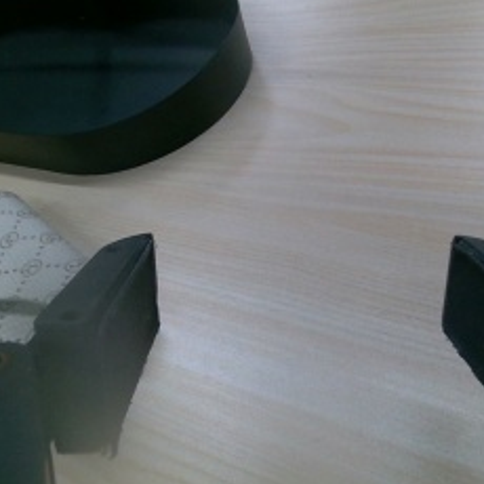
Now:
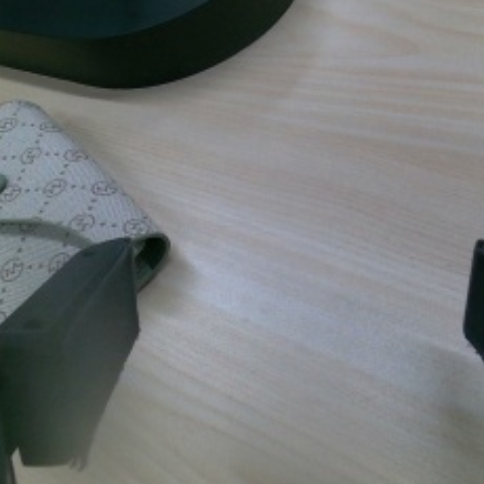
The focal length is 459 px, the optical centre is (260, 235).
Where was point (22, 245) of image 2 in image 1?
[1, 322]
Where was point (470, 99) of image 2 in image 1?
[393, 169]
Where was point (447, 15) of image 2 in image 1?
[371, 99]
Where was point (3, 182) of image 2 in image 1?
out of view
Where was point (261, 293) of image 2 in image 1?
[221, 351]
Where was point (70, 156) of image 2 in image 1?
[45, 239]
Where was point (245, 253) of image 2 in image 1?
[206, 316]
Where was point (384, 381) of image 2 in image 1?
[332, 422]
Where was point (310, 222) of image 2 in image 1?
[262, 283]
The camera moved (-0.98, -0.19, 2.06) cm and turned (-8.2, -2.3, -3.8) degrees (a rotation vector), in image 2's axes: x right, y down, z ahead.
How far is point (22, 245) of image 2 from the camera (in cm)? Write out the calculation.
Match in image 1: (1, 322)
Lens distortion: small
Corrected for the turn = (1, 322) rotated by (8.2, 2.3, 3.8) degrees = (25, 238)
Disparity in y = 238 - 245 = -7 px, too small to triangulate
Estimated depth ≈ 15.6 cm
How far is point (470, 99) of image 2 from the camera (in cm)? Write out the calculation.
Match in image 1: (393, 169)
Lens distortion: small
Corrected for the turn = (393, 169) rotated by (8.2, 2.3, 3.8) degrees = (424, 109)
Disparity in x = 424 - 470 = -46 px
Pixels from centre = 424 - 260 = 164 px
Depth = (focal length · move right - pixels from centre · move ahead) / disparity = (459 · (-0.98) - 164 · 2.06) / (-46) = (-449.82 - 337.84) / (-46) = -787.66 / (-46) = 17.1 cm
